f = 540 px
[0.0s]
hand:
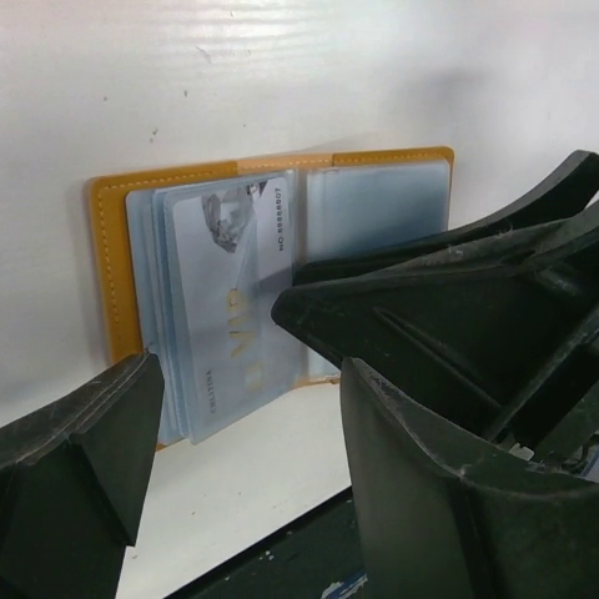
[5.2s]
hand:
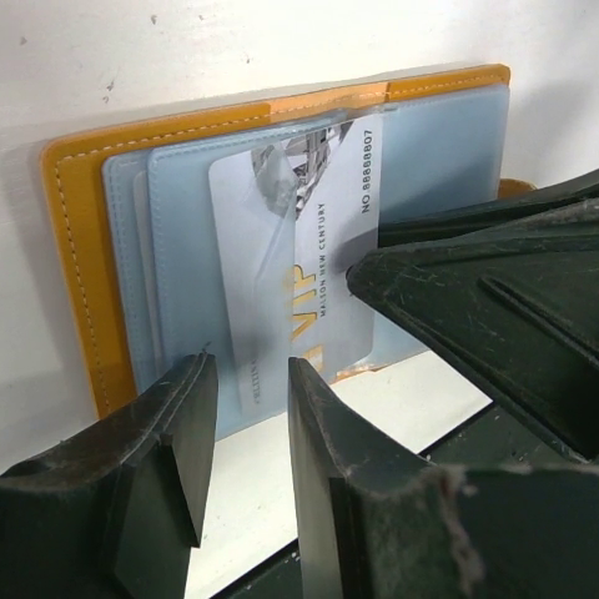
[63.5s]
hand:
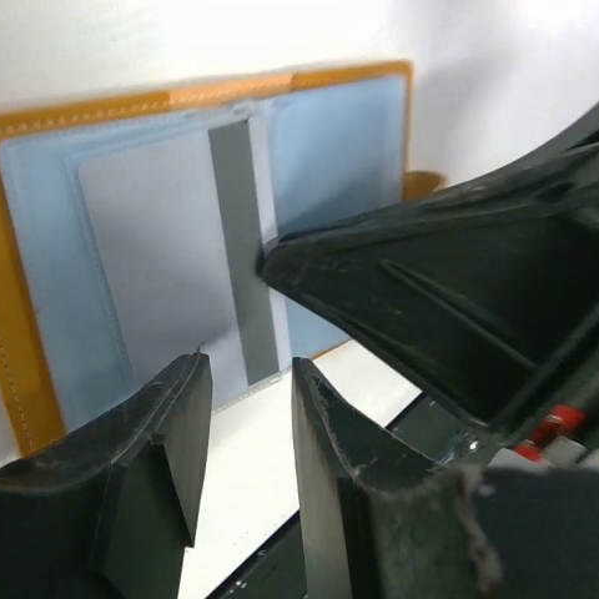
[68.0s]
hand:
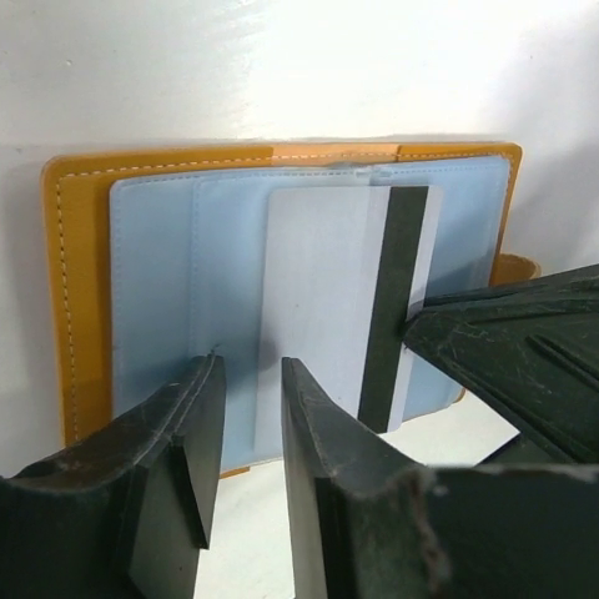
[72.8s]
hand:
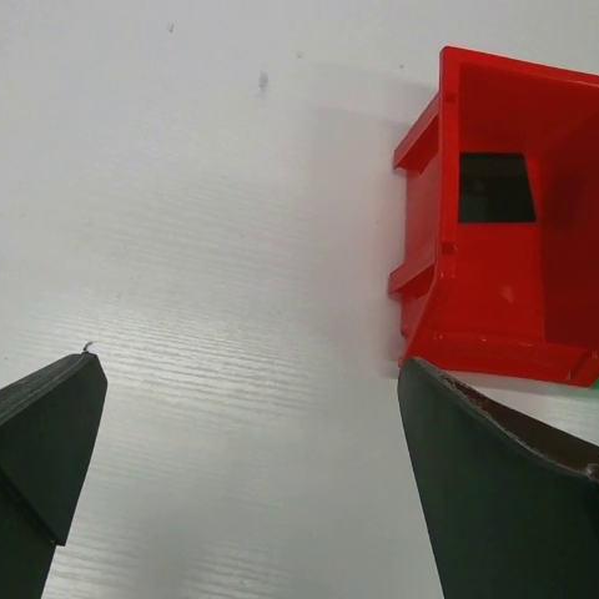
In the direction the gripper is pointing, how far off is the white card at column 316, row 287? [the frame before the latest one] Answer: roughly 2.5 cm
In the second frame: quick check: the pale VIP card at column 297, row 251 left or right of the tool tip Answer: right
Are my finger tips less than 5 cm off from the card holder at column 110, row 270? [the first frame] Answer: no
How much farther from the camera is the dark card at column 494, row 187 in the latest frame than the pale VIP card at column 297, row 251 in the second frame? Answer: 22.9 cm
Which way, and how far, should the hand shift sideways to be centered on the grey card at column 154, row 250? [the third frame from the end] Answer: left 2.6 cm
